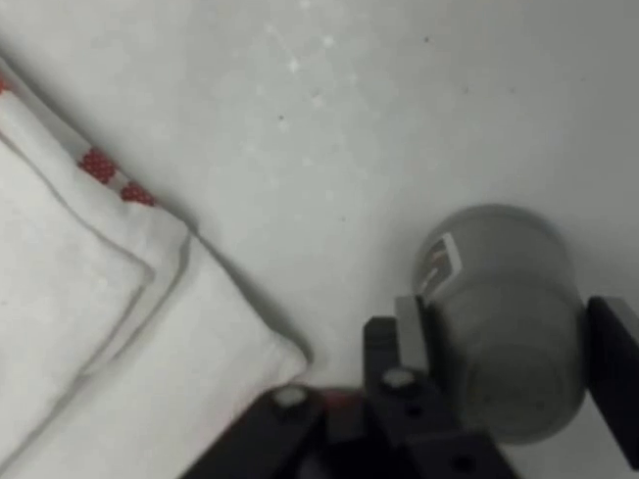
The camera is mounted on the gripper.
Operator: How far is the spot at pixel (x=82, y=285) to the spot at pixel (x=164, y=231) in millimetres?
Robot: 29 millimeters
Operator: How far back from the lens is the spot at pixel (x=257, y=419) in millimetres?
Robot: 115 millimeters
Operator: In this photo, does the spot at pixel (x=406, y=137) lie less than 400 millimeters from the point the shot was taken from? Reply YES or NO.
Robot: YES
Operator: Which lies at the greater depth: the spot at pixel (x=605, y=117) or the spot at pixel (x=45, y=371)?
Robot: the spot at pixel (x=45, y=371)
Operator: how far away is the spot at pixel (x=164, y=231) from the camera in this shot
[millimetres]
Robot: 207 millimeters
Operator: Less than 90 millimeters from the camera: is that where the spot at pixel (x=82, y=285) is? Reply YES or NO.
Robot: NO
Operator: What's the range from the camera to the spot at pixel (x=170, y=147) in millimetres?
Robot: 213 millimeters
